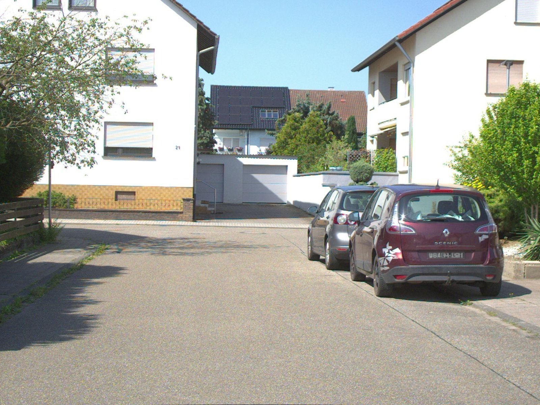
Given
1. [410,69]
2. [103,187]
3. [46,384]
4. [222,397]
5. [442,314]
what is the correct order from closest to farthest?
[222,397], [46,384], [442,314], [103,187], [410,69]

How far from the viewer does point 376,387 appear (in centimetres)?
891

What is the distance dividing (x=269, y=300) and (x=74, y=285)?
346 cm

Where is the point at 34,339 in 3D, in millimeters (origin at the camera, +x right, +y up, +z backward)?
(-2294, -1329, -11246)

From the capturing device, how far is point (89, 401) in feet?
26.5

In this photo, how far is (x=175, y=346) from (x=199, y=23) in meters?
34.2

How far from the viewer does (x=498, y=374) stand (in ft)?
32.2

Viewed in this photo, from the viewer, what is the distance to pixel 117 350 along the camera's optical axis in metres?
10.5

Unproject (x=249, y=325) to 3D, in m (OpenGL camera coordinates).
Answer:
(-0.21, -1.31, -12.43)

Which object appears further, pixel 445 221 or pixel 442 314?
pixel 445 221

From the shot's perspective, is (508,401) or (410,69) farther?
(410,69)

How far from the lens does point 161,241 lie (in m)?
28.9

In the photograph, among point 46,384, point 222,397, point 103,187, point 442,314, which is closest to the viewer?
point 222,397

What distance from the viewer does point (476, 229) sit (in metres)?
15.9

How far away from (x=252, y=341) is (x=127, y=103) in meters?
33.5

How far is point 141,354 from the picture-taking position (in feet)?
33.7

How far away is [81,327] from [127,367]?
285 cm

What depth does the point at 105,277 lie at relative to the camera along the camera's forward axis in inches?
724

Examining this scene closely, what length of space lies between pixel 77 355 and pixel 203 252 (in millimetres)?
14837

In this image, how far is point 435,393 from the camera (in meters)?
8.76

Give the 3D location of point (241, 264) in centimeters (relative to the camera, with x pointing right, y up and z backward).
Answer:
(-53, -113, -2130)

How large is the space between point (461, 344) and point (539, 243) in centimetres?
1029

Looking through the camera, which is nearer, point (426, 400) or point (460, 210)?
point (426, 400)
